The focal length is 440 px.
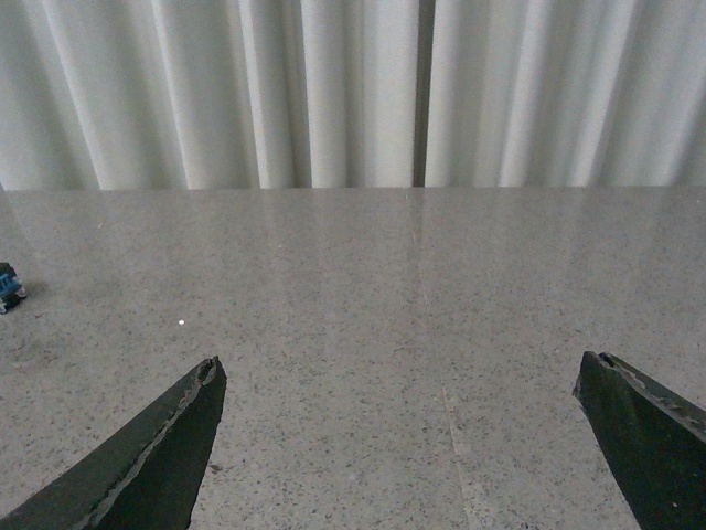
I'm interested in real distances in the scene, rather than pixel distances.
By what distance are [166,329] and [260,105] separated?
38.8 centimetres

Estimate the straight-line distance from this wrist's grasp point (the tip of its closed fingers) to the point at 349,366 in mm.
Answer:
237

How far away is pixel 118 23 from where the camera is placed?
596 millimetres

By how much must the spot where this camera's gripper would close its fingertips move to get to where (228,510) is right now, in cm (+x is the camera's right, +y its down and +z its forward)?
(-7.5, 10.8, 13.6)

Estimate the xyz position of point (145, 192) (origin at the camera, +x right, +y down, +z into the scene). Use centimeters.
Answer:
(-32.0, -11.9, 67.1)

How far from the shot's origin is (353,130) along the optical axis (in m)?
0.674

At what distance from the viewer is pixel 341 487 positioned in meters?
0.247

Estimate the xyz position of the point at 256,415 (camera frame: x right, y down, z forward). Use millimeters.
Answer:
(-65, 97, 292)

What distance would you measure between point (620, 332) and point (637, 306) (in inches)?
2.03

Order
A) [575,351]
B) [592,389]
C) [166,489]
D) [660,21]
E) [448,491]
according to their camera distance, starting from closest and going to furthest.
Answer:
1. [166,489]
2. [592,389]
3. [448,491]
4. [575,351]
5. [660,21]

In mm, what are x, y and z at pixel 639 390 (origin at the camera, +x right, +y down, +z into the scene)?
(54, 23, 82)

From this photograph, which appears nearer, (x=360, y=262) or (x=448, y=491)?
(x=448, y=491)

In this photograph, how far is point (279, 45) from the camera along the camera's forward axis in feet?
2.001

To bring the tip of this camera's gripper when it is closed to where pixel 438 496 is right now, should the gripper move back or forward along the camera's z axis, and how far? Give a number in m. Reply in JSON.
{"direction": "forward", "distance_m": 0.142}

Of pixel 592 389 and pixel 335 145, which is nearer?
pixel 592 389

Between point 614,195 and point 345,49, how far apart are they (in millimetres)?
442

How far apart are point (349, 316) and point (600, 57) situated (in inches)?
20.51

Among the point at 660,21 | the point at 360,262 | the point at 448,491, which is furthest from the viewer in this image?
the point at 660,21

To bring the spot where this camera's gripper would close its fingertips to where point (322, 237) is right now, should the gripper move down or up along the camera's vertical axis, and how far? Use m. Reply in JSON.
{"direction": "up", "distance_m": 0.061}

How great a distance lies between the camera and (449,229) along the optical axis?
54.4 centimetres

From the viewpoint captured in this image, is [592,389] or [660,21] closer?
[592,389]

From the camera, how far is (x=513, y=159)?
2.159ft

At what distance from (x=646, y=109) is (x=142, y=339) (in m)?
0.725

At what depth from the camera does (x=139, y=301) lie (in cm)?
40.9

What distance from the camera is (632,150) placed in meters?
0.669

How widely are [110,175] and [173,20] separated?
9.96 inches

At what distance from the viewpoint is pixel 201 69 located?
24.31 inches
